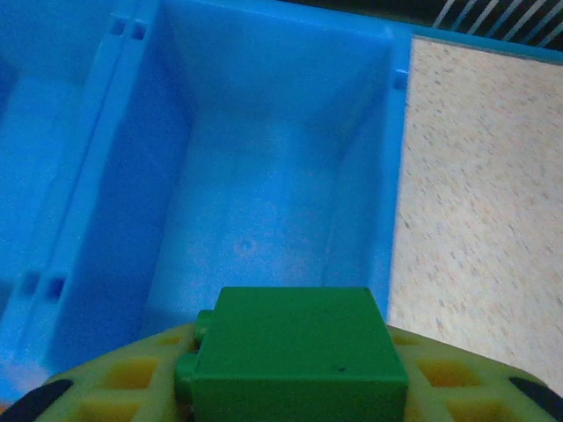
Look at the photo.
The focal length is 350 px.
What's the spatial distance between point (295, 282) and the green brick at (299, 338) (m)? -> Approx. 0.20 m
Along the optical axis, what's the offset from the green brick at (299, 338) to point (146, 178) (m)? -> Approx. 0.15 m
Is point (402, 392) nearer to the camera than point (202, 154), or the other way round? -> Point (402, 392)
